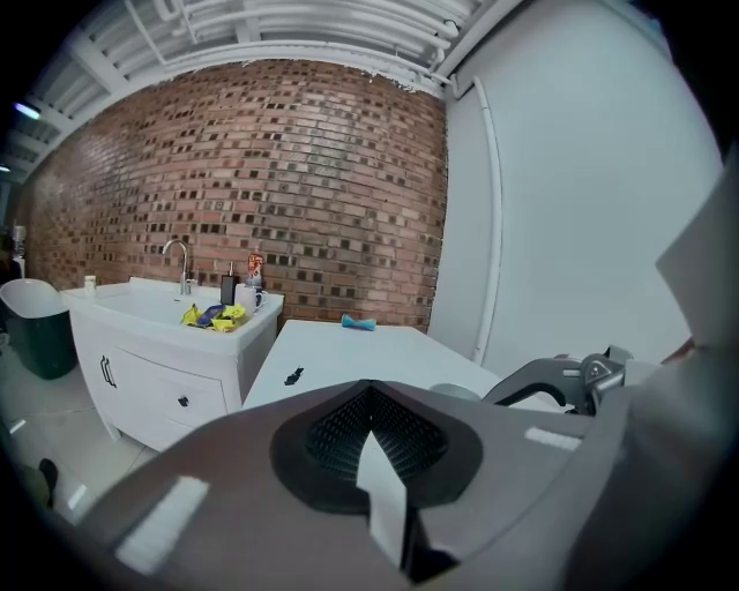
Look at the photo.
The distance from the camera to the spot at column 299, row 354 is 41.0 centimetres.
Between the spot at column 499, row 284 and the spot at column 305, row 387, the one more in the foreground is the spot at column 305, row 387.
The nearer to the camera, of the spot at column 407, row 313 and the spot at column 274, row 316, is the spot at column 274, row 316.
